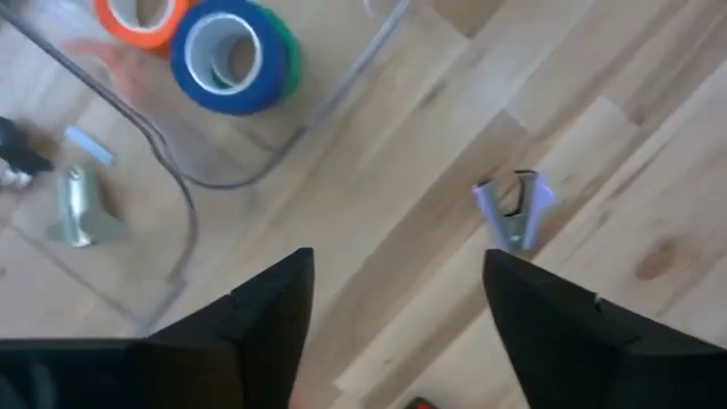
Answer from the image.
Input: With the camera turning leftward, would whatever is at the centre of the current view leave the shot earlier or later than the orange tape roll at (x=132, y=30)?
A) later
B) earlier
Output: B
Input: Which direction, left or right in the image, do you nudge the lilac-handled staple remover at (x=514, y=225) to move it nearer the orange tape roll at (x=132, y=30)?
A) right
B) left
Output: B
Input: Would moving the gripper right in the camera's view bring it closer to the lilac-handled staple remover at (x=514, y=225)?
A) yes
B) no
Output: A
